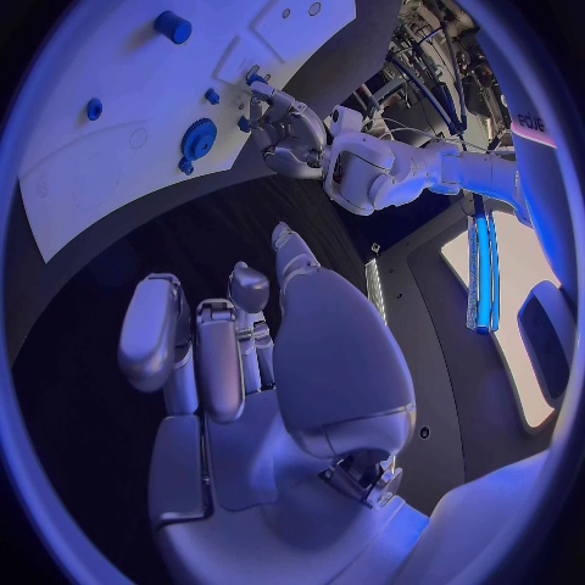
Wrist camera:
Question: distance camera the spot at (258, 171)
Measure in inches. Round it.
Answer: 21 inches

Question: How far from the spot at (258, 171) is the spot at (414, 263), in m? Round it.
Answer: 2.37 meters

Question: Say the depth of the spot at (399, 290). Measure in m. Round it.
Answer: 1.90 meters

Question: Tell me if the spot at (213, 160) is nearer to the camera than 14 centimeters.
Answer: No

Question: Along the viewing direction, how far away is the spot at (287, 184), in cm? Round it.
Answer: 161 centimeters

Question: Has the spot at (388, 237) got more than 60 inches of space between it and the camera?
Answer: Yes

